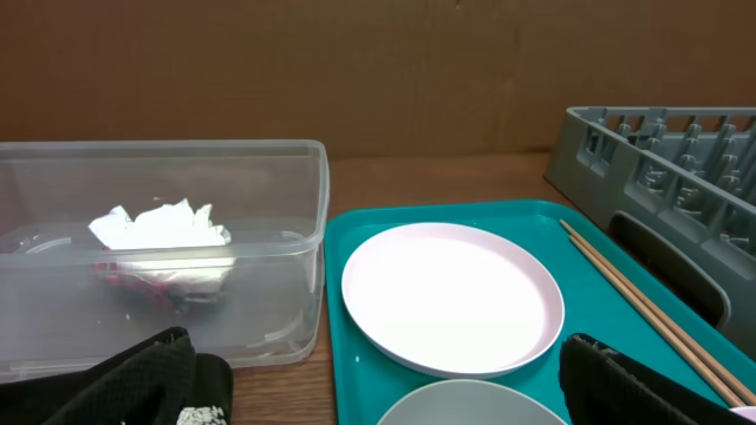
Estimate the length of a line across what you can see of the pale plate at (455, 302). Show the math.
Physical span ≈ 18.1 cm
Edges: (343, 297), (563, 304)
Span in pixels = sqrt((563 - 343)^2 + (304 - 297)^2) = 220 px
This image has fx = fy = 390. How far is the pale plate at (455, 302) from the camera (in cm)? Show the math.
Distance = focal length * physical span / span in pixels = 390 * 18.1 / 220 = 32.1 cm
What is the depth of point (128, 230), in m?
0.31
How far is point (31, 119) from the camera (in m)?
0.52
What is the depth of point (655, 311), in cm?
33.1
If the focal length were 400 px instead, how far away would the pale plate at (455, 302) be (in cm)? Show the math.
Distance = focal length * physical span / span in pixels = 400 * 18.1 / 220 = 32.9 cm
